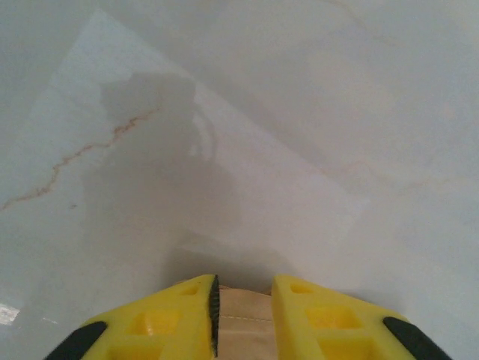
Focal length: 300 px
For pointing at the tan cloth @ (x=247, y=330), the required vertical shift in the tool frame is down.
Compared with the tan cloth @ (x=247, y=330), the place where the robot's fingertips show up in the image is higher.
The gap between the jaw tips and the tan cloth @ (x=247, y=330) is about 1.4 in.
